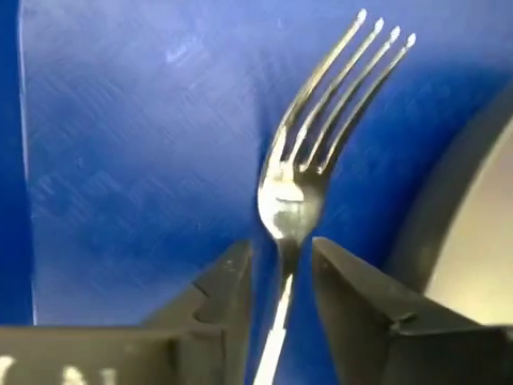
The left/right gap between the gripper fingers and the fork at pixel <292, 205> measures 4 mm to the right.
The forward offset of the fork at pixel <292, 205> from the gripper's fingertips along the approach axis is 5 mm.
